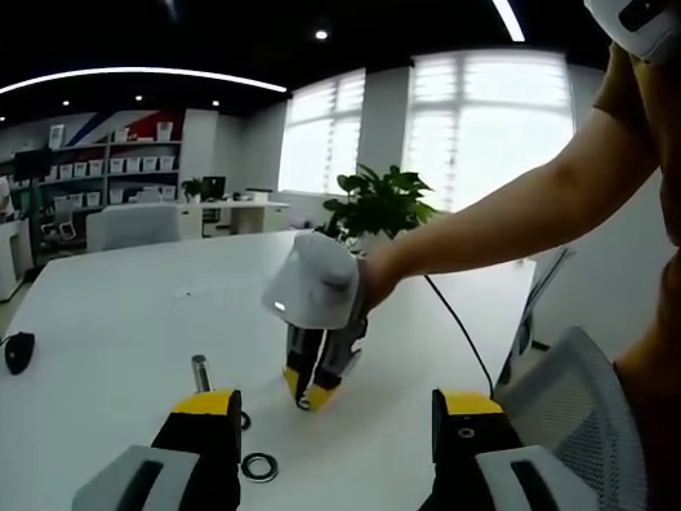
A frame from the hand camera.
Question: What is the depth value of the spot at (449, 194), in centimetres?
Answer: 225.3cm.

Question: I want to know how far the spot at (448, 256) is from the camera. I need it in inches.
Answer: I'd say 10.3in.

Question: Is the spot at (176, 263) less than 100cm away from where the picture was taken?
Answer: yes

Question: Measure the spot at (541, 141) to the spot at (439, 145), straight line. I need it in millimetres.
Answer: Close to 965mm.

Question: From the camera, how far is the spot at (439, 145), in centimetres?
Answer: Close to 226.9cm.

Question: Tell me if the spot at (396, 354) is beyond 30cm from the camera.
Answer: yes

